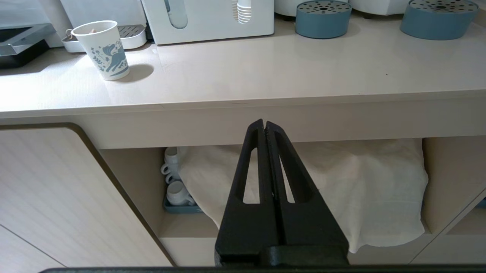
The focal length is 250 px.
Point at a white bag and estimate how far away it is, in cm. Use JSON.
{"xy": [368, 174], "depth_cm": 65.5}
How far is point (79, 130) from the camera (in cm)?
44.8
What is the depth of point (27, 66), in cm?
55.6
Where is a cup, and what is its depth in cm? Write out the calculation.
Position in the image: (97, 34)
Opposite edges: (92, 22), (108, 80)
Size in the image = √((108 - 92)² + (80 - 22)²) = 60 px
Real size ≈ 10.7 cm
Distance from the camera = focal length · real size / size in the image = 250 · 10.7 / 60 = 44.6 cm
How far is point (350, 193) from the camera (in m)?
0.67
